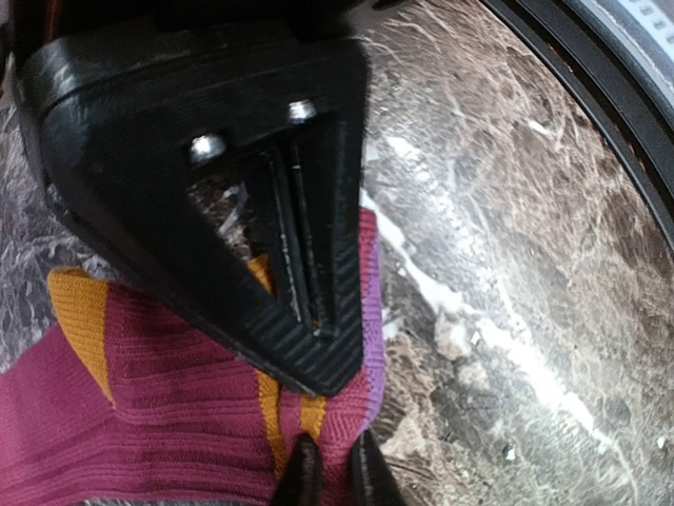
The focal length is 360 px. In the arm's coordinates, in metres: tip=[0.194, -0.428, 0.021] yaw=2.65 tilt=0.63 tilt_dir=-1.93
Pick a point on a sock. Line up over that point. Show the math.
Sock: pixel (127, 406)
Going straight down, the gripper lands at: (336, 446)
Offset right in the image ≈ -0.068 m
Offset up in the image ≈ 0.007 m
Image right, in the arm's axes = (cos(yaw), sin(yaw)) = (cos(2.65), sin(2.65)) = (-0.882, 0.472)
Image up, in the arm's axes = (-sin(yaw), cos(yaw)) = (-0.472, -0.882)
Move = offset right × image right + offset up × image up = -0.068 × (-0.882, 0.472) + 0.007 × (-0.472, -0.882) = (0.057, -0.038) m
Goal = tip + move = (0.194, -0.428) + (0.057, -0.038) = (0.251, -0.466) m
Length of the move = √(0.057² + (-0.038)²) = 0.069 m
Lined up to begin with (within 0.02 m)? 0.069 ≥ 0.02, so no
